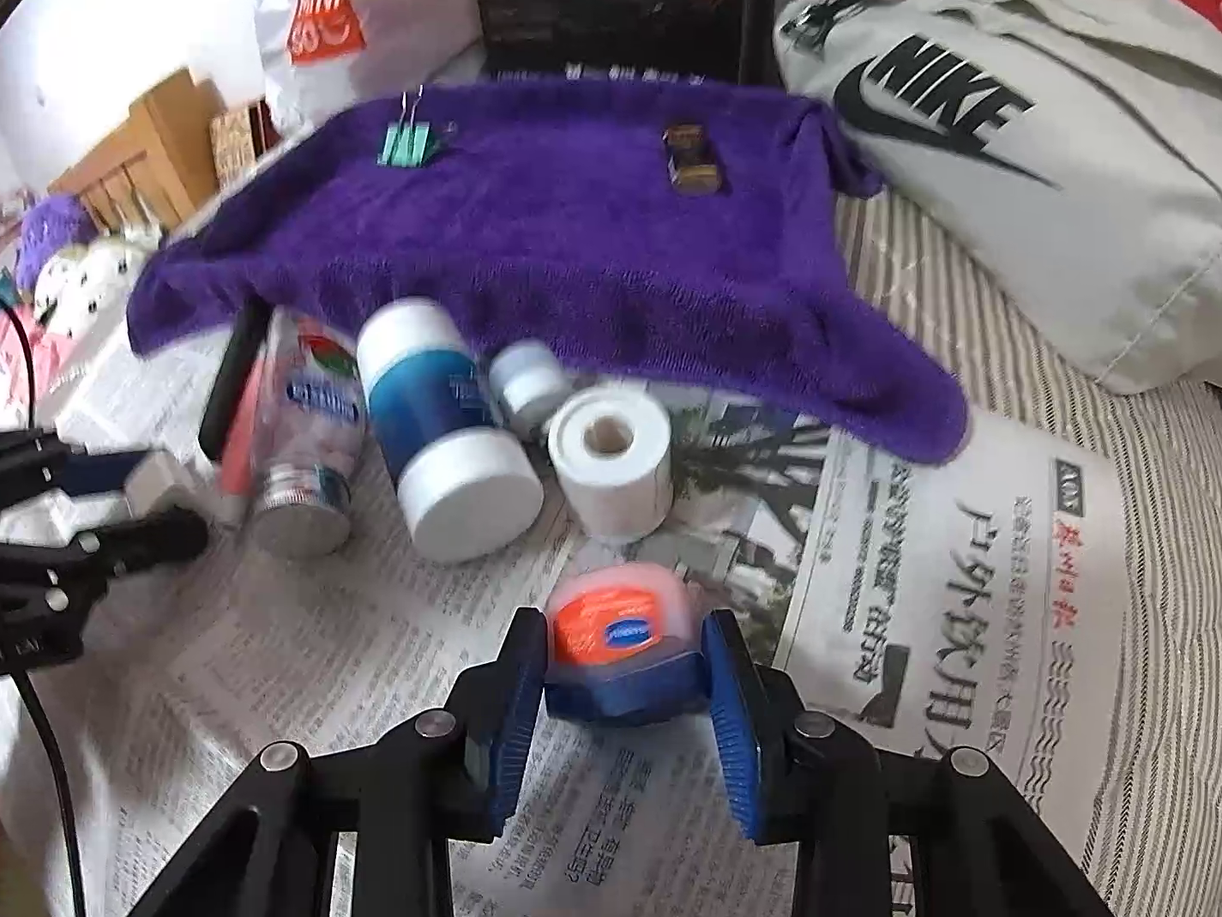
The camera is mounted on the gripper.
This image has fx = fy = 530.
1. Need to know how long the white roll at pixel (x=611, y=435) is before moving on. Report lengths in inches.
1.6 inches
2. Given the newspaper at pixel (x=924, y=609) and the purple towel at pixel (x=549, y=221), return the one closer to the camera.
the newspaper
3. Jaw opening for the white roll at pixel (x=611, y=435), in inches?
1.1 inches
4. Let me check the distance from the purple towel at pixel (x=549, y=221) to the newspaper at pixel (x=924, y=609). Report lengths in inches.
8.4 inches
